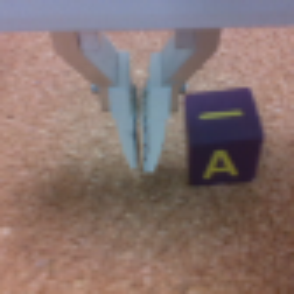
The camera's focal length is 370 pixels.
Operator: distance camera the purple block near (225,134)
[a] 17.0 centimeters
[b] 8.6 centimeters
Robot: a
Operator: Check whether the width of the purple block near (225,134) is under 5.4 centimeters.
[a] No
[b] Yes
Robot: b
